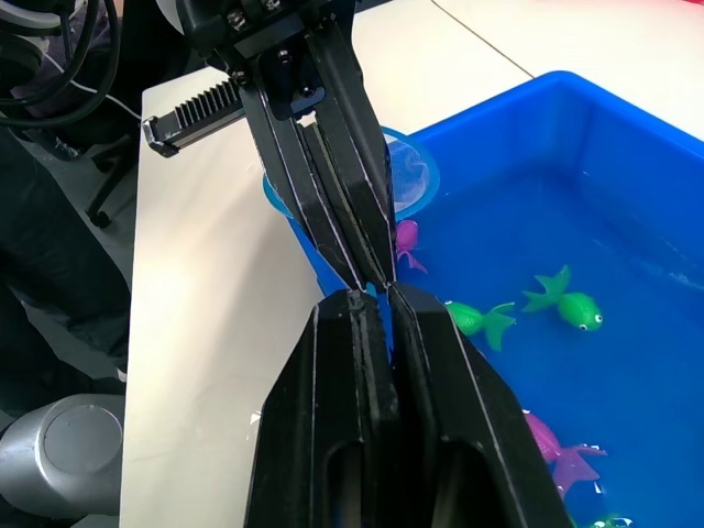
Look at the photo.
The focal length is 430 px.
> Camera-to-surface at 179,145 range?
around 6.0 inches
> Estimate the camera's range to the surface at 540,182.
around 11.6 inches
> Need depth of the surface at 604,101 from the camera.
around 9.5 inches
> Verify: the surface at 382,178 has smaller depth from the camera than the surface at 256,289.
yes
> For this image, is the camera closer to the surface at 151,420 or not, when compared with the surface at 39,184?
yes
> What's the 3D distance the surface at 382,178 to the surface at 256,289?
around 8.7 inches
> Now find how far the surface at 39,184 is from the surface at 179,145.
around 28.7 inches
